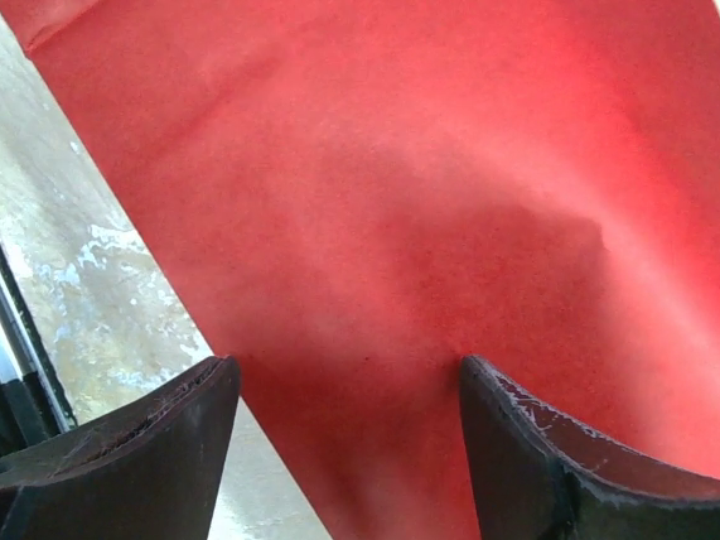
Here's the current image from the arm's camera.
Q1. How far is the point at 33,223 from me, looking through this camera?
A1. From the lens, the point at 33,223 is about 24.2 cm away.

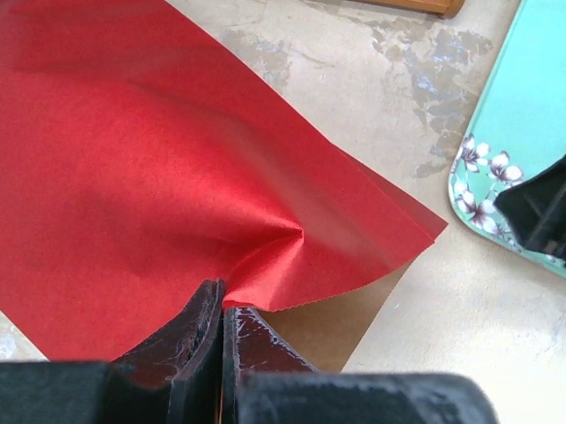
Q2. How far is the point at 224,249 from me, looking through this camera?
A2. From the lens, the point at 224,249 is about 21.2 cm away.

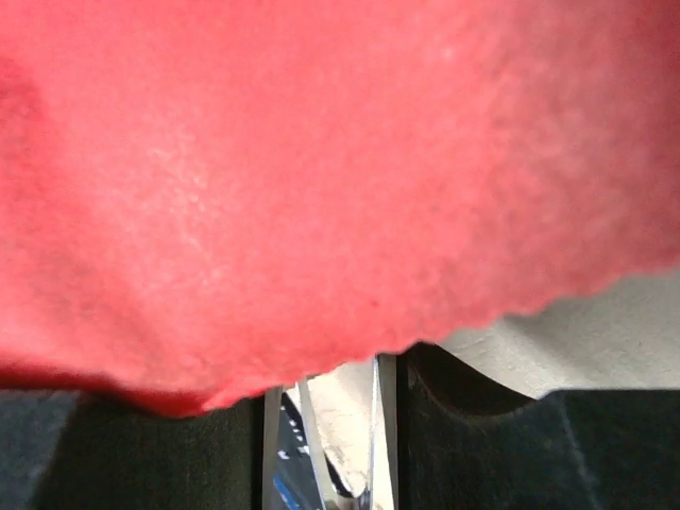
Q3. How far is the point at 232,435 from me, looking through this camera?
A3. From the lens, the point at 232,435 is about 6.7 cm away.

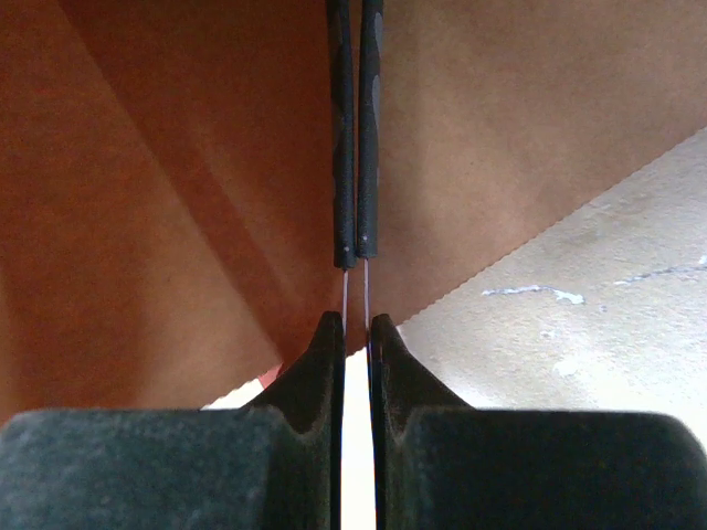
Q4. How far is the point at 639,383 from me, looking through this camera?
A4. From the lens, the point at 639,383 is about 13.8 cm away.

